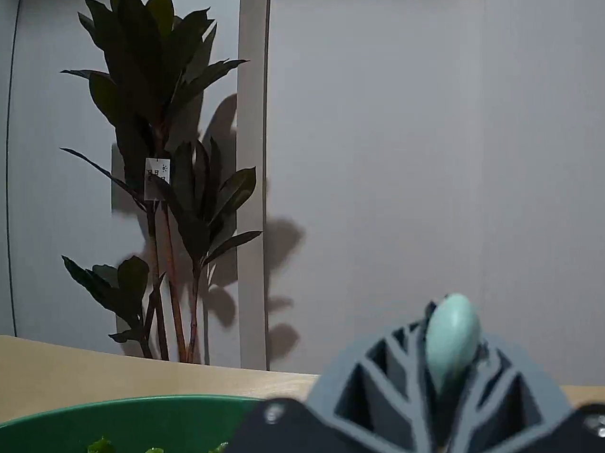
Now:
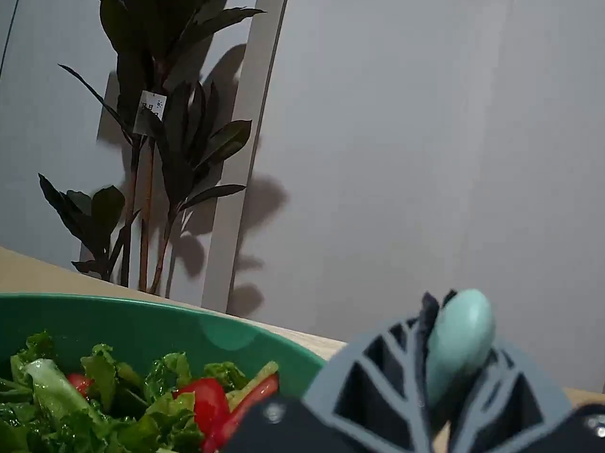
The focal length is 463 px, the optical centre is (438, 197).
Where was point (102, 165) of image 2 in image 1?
[120, 235]
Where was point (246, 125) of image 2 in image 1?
[251, 172]
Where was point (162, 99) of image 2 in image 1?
[166, 162]
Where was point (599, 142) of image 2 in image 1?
[596, 124]
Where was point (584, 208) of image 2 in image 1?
[594, 192]
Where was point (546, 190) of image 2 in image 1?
[553, 181]
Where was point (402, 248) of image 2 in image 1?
[423, 263]
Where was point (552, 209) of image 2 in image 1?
[562, 199]
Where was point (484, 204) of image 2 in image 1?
[495, 206]
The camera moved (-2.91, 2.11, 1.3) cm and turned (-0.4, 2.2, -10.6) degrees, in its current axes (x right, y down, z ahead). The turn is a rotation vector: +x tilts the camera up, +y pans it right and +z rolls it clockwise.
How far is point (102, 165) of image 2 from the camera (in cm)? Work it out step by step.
Match in image 1: (120, 235)
Lens distortion: too large to triangulate
Depth by eye ≈ 145.8 cm
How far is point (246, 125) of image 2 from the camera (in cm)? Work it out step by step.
Match in image 1: (251, 172)
Lens distortion: small
Corrected for the turn = (251, 172) rotated by (0.4, -2.2, 10.6) degrees = (238, 132)
Shift in x = 238 − 246 = -8 px, too small to triangulate
Depth by eye ≈ 133.1 cm
